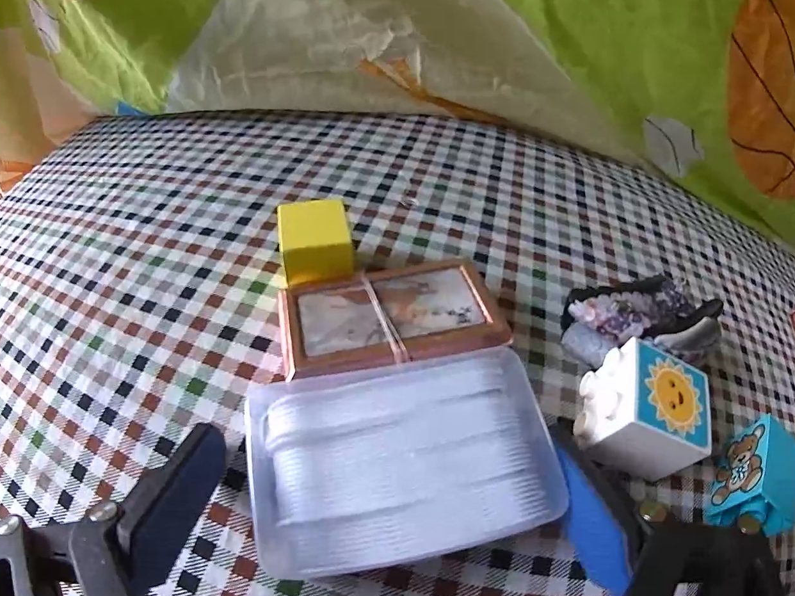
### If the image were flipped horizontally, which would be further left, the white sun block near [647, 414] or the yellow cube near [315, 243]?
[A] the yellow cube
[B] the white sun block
B

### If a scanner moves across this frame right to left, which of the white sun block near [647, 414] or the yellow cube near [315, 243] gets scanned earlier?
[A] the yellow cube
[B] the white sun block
B

